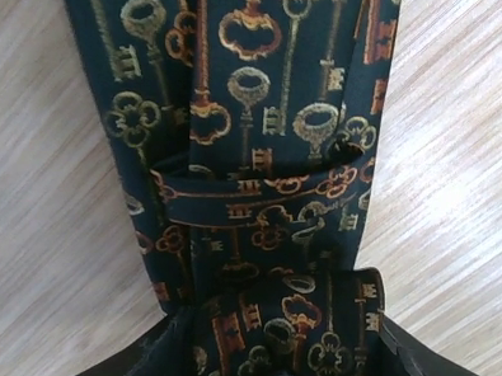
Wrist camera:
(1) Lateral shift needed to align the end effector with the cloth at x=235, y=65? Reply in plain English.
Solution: Measured left/right from the fingertips, the cloth sits 8 mm left.
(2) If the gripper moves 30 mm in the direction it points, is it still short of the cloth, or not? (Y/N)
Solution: N
